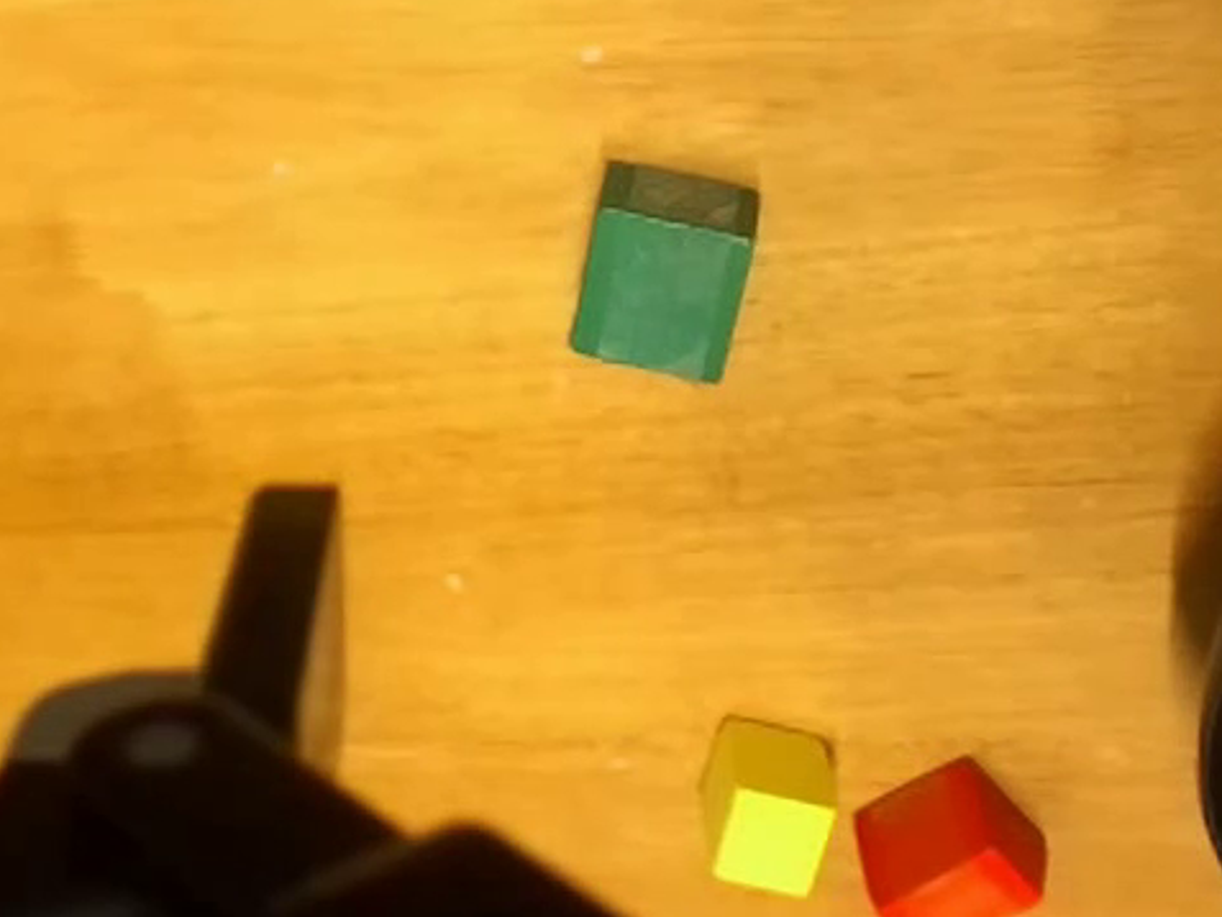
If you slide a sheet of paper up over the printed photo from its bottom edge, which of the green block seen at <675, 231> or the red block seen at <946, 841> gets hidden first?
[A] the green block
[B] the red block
B
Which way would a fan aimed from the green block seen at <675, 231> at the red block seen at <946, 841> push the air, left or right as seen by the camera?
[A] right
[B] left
A
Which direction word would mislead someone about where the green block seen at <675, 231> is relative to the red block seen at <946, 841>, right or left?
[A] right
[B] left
A
